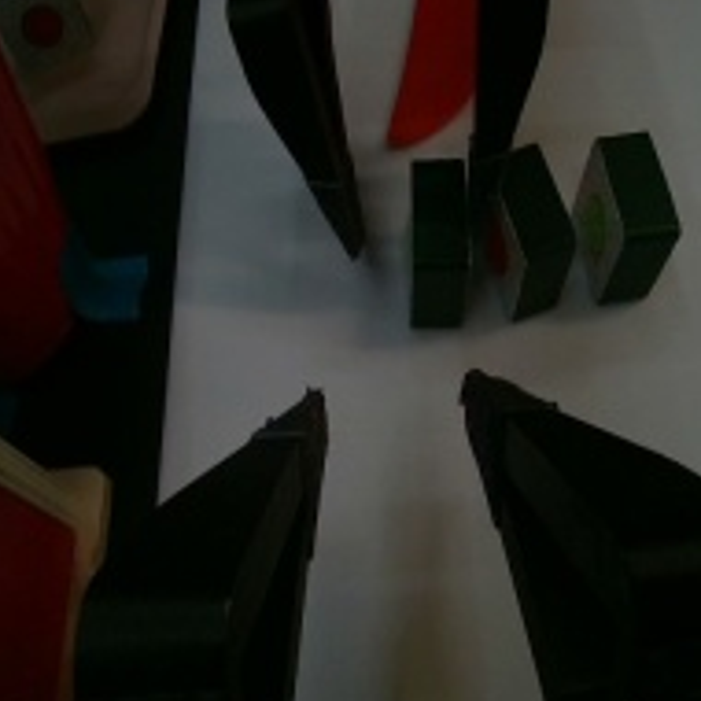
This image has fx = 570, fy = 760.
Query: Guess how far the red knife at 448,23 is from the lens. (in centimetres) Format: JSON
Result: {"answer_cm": 25.6}
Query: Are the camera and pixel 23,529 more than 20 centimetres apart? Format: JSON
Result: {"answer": false}
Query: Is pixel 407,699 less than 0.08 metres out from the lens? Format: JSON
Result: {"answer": false}
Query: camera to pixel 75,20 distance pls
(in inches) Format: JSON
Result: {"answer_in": 10.3}
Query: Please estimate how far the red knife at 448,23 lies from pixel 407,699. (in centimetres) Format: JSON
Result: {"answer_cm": 21.1}
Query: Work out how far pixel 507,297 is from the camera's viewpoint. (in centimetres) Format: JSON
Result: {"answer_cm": 20.4}
